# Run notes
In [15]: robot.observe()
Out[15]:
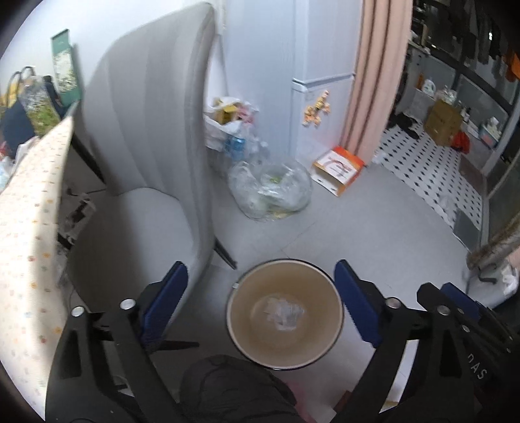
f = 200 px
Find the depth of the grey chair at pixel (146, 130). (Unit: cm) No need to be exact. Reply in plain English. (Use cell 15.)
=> 40 cm, roughly.
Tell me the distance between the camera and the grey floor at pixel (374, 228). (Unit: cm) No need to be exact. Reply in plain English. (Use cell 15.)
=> That's 93 cm.
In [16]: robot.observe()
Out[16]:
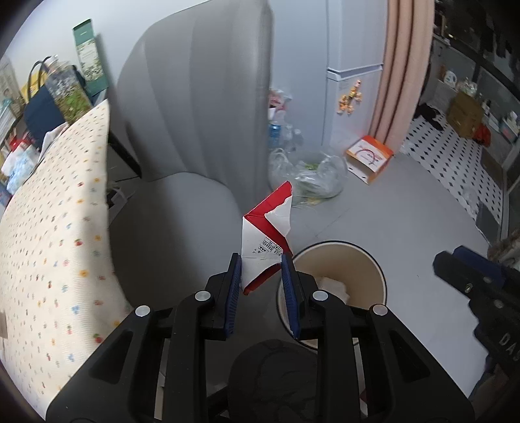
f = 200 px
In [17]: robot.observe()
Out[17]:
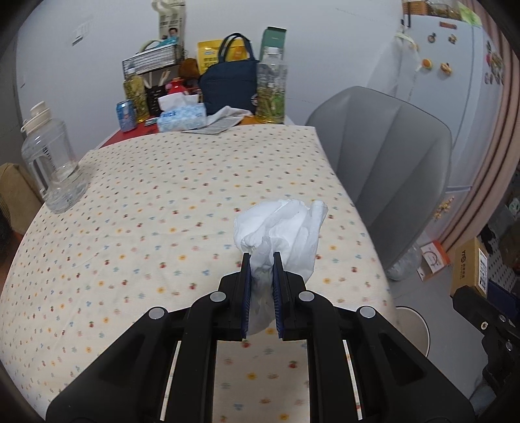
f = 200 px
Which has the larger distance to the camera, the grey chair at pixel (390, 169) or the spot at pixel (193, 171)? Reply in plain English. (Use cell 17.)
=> The grey chair at pixel (390, 169) is further.
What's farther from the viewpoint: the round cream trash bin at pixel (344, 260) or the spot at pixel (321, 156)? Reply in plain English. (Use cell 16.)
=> I think the spot at pixel (321, 156).
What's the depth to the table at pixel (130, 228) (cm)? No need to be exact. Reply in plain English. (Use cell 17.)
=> Maybe 24 cm.
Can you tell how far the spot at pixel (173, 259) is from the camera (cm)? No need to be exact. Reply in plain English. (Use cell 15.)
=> The spot at pixel (173, 259) sits about 41 cm away.
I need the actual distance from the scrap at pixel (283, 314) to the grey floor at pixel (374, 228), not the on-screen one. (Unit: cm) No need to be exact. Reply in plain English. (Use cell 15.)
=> Around 69 cm.
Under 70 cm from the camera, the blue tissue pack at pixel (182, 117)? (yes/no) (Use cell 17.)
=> Yes.
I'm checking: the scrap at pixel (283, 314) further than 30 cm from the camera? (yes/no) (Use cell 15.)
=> Yes.
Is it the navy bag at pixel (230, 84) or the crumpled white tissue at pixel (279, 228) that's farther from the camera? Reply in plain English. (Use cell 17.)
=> The navy bag sits farther back.
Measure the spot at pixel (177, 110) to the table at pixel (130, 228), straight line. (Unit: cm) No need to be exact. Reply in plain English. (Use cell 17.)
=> It's about 38 cm.
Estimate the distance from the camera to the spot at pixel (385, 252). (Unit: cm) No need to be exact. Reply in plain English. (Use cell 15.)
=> It's about 85 cm away.
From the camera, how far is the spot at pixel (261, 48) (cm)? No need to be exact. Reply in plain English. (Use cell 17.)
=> Its depth is about 67 cm.
